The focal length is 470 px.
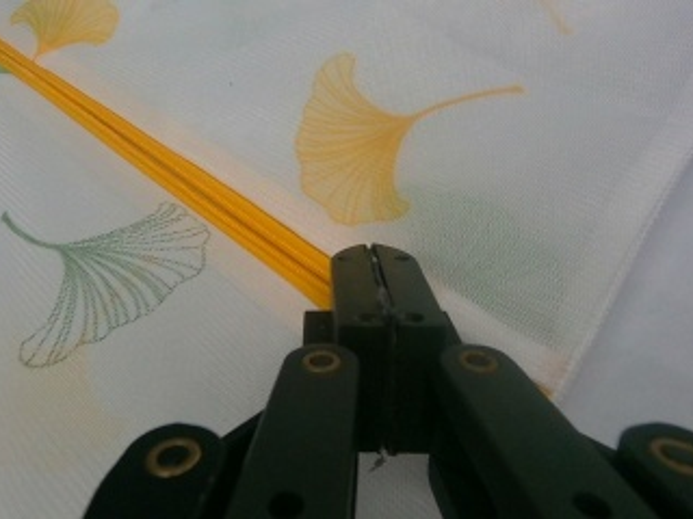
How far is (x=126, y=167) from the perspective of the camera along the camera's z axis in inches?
6.25

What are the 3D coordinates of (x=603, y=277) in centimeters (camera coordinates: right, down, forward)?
(5.1, 0.4, 9.4)

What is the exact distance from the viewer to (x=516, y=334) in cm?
9.4

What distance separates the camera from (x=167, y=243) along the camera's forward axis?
13.7cm

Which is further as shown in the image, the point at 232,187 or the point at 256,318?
the point at 232,187

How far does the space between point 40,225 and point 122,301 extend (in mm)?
57

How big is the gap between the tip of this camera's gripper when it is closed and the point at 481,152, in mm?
44

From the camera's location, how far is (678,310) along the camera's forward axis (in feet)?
0.352

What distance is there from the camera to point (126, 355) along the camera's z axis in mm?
117

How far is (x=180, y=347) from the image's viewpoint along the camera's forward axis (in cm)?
11.5

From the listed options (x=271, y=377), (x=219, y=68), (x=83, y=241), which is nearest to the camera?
(x=271, y=377)

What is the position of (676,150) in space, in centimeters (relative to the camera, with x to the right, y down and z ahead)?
(7.8, -2.6, 11.3)

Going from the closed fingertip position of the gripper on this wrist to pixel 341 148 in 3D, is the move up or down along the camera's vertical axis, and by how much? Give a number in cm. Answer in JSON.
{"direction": "up", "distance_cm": 4.0}

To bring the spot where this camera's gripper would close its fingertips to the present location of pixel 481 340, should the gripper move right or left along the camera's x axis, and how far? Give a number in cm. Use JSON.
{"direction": "right", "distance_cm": 2.2}

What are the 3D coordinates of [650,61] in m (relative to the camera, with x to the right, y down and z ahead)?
(0.081, -0.053, 0.128)

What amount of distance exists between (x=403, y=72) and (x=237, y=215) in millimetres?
68

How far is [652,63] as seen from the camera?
12.7 centimetres

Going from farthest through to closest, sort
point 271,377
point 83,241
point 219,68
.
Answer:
point 219,68 → point 83,241 → point 271,377

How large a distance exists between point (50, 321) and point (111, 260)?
2.3 centimetres

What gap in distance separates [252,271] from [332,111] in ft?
0.194

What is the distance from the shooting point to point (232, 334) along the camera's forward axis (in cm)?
11.2

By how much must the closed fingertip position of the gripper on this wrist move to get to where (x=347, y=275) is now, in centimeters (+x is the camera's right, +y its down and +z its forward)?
(-0.5, -0.3, -2.3)

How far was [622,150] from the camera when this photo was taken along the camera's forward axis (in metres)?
0.122

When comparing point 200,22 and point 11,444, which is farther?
point 200,22

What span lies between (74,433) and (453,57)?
14.5cm

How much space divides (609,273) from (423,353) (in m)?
0.047

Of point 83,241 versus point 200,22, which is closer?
point 83,241
